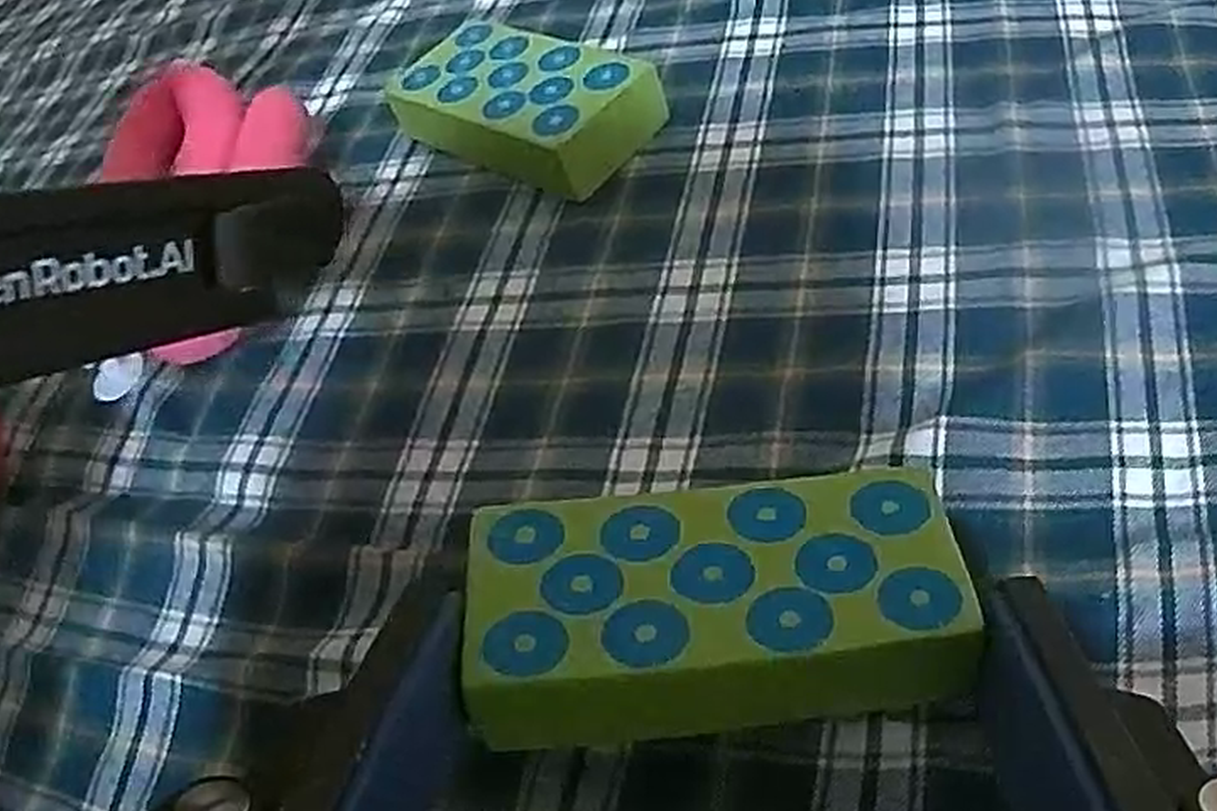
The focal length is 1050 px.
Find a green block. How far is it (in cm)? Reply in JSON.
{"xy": [617, 620], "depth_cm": 11.2}
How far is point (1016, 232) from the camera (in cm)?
17.6
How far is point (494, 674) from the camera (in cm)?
10.8
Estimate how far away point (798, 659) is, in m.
0.109
